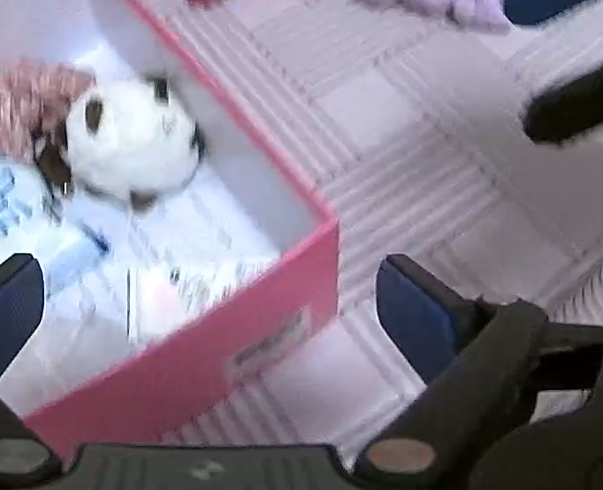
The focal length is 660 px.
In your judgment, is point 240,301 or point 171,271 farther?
point 171,271

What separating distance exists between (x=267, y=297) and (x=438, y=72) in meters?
0.235

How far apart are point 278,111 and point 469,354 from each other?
1.122 ft

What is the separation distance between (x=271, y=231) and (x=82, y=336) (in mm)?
118

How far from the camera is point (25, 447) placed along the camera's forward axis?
0.062 m

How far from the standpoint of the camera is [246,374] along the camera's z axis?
318mm

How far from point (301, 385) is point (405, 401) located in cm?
5.3

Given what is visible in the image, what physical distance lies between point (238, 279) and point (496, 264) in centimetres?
14.1

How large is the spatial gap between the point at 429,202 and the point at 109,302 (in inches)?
7.44

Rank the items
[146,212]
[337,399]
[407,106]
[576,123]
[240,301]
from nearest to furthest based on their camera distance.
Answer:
[576,123], [240,301], [337,399], [146,212], [407,106]

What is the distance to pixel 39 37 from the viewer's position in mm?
412

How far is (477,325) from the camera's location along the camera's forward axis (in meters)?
0.113

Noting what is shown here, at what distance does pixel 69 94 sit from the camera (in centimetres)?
36.7

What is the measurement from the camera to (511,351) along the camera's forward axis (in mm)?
91

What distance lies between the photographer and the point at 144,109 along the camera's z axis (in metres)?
0.338

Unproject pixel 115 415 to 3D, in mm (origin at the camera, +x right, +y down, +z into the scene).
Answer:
(-74, 73, 260)

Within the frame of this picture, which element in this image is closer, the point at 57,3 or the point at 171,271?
the point at 171,271

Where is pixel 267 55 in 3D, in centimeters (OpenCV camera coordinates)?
(-2.2, -13.0, 43.9)

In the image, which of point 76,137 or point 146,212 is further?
point 146,212

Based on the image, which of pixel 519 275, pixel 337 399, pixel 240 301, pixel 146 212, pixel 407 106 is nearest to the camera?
pixel 240 301

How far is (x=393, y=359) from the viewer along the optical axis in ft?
1.101

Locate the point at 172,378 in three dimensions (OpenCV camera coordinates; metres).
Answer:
(-0.051, 0.056, 0.263)

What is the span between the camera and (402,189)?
1.254ft
